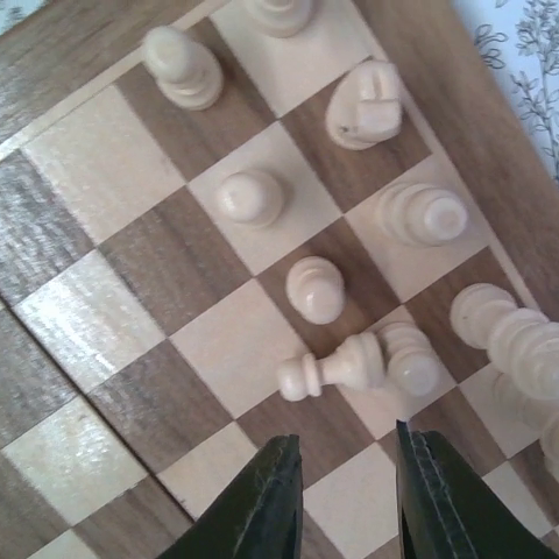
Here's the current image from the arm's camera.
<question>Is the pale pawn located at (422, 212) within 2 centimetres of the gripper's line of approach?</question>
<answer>no</answer>
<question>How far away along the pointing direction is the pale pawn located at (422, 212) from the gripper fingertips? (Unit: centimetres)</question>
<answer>2.5</answer>
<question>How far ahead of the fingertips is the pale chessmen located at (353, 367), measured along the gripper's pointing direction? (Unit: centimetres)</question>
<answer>3.7</answer>
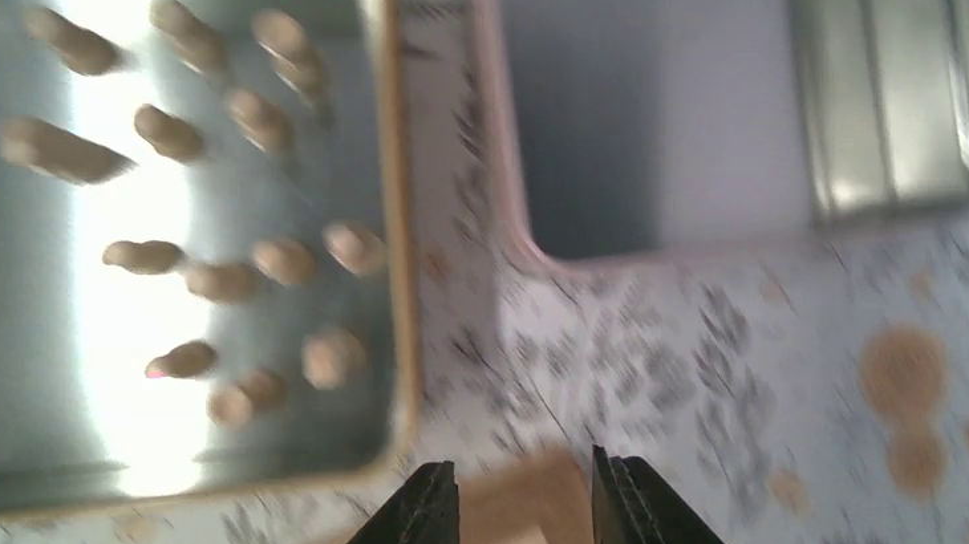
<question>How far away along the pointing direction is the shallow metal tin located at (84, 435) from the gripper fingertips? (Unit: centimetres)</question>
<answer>8.6</answer>
